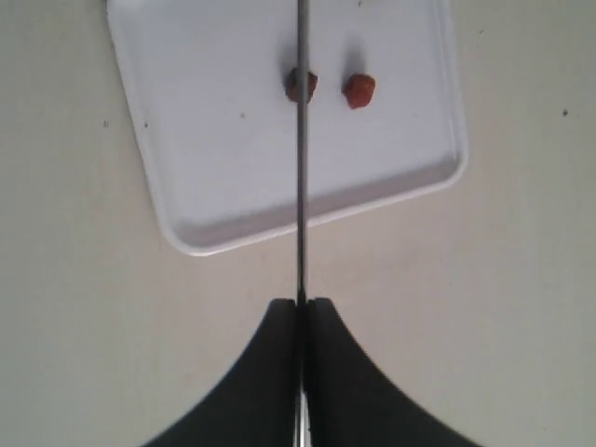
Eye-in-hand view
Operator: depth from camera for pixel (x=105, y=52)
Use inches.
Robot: 12.0 in
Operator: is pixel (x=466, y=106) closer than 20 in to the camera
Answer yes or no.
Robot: Yes
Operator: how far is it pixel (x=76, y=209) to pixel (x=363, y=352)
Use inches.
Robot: 10.7 in
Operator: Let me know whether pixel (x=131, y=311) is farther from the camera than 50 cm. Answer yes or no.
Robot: No
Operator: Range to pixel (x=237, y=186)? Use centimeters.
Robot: 33.8 cm
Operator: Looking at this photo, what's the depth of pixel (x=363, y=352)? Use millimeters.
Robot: 88 mm
